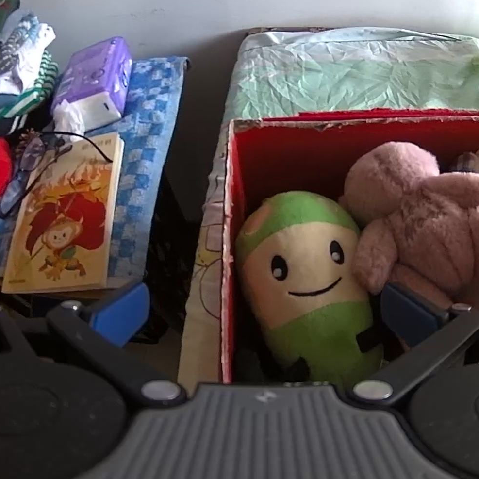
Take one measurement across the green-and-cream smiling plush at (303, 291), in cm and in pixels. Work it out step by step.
Real span ≈ 5.9 cm
Opposite edges: (248, 302), (356, 281)
Span in pixels = sqrt((356 - 248)^2 + (302 - 281)^2) = 110 px
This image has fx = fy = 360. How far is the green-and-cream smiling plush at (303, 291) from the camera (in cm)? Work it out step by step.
Depth = focal length * real span / span in pixels = 360 * 5.9 / 110 = 19.3 cm
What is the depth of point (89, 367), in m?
0.07
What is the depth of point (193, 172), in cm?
92.4
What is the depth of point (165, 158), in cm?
44.0
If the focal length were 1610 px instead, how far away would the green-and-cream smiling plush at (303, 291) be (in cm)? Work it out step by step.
Depth = focal length * real span / span in pixels = 1610 * 5.9 / 110 = 86.4 cm
